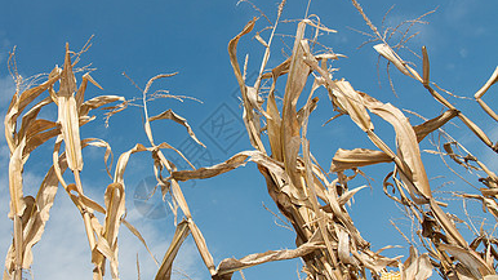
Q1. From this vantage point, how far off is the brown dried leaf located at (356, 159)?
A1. roughly 1.539 m

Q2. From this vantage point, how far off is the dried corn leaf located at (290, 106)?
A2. roughly 1.498 m

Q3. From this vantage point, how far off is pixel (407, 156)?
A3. roughly 1.434 m

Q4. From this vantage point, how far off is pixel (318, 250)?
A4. roughly 1.484 m

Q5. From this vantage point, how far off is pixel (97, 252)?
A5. roughly 1.545 m

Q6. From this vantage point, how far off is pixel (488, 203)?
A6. roughly 1.705 m

